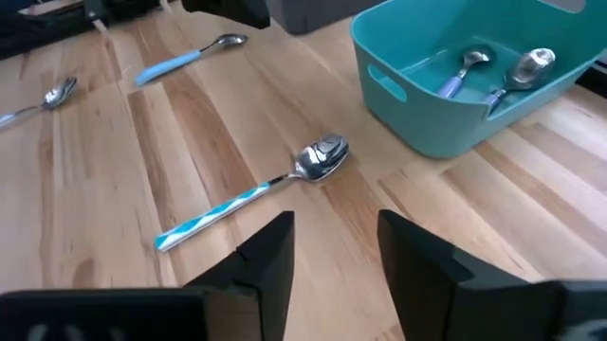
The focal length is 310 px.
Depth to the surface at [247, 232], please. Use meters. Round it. 0.25 m
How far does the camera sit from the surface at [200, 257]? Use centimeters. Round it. 24 cm
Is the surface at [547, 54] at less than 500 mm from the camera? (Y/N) Y
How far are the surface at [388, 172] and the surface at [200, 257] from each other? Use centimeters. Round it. 17 cm
